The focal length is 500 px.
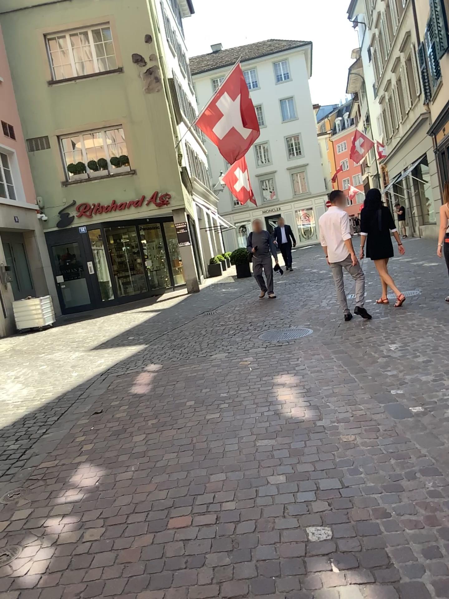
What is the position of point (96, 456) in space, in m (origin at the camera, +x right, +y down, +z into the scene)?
(-0.92, 1.12, 3.54)

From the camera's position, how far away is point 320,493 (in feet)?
8.36

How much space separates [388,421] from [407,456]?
520 mm

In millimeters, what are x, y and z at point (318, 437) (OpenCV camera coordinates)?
(599, 904, 3229)

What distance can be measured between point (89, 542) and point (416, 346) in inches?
140

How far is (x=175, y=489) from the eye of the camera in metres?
2.84

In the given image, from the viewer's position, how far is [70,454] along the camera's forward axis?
3676 millimetres

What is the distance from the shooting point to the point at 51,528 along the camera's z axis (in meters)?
2.66

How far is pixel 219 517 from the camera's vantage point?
2477mm

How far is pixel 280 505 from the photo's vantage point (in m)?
2.50

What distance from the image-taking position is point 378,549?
6.76ft

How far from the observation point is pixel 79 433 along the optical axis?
13.4ft

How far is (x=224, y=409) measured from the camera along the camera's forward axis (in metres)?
4.02

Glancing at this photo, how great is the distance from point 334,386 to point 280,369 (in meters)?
0.77

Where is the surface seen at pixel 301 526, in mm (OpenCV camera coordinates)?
(350, 1050, 2293)

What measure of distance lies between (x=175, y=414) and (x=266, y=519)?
1843 mm
